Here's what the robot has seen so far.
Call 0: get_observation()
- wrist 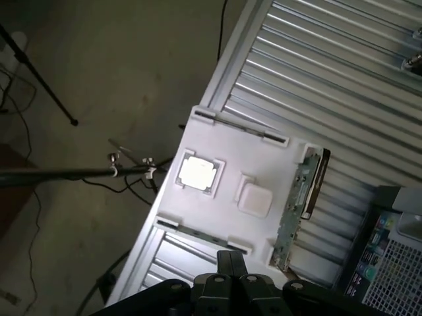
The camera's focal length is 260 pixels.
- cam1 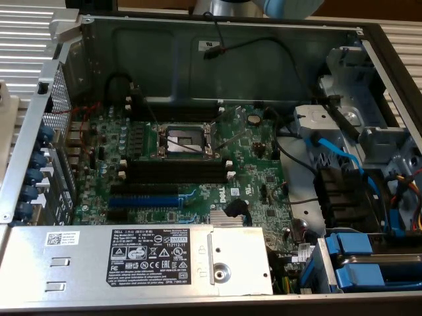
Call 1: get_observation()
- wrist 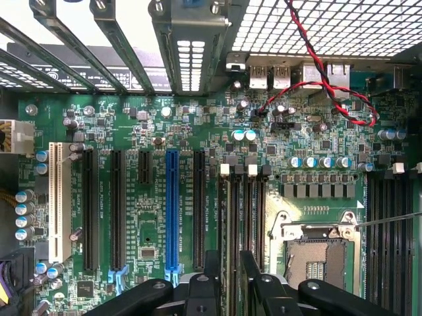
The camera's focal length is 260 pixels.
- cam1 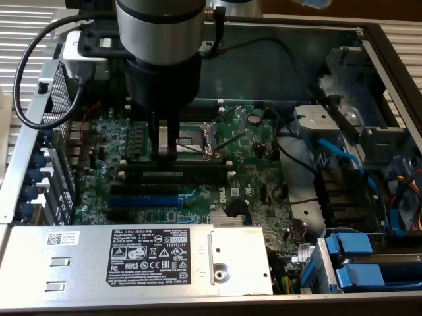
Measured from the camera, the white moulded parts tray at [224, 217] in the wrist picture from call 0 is 38.6 centimeters away.
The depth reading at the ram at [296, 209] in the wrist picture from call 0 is 32.6 centimeters.
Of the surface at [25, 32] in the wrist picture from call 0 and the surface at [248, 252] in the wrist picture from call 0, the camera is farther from the surface at [25, 32] in the wrist picture from call 0.
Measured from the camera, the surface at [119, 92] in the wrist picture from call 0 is 130.6 centimeters away.
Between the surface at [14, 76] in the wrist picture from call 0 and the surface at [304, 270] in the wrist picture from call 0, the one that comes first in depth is the surface at [304, 270] in the wrist picture from call 0.
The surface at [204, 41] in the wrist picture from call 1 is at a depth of 10.8 centimeters.
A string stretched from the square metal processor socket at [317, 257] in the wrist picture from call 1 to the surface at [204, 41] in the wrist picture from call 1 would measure 18.8 centimeters.
